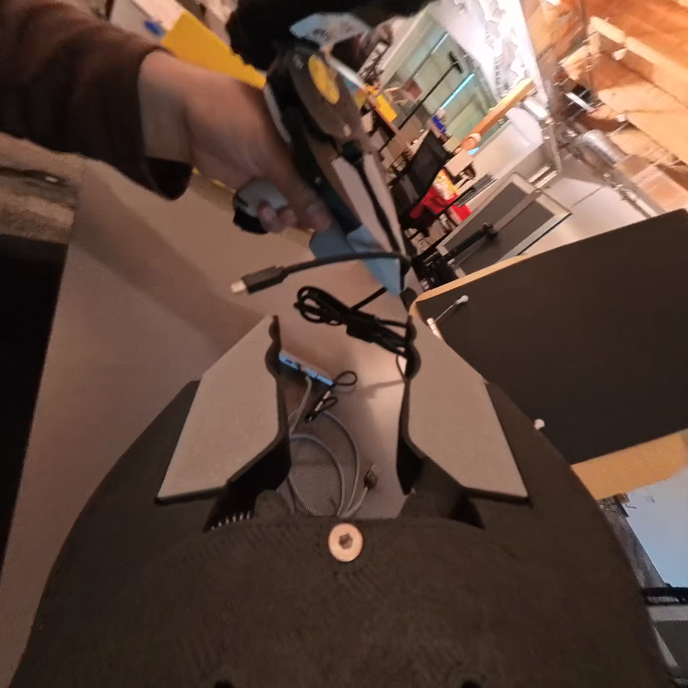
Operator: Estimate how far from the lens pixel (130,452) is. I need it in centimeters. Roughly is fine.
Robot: 7 cm.
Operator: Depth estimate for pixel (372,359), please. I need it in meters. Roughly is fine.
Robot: 0.48 m.
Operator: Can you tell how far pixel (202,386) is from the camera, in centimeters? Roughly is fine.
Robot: 9 cm.
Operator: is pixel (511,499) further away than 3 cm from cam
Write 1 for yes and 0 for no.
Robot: 1
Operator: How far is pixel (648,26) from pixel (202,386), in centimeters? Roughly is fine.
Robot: 581 cm.
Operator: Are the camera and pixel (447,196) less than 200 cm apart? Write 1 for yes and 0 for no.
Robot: 0
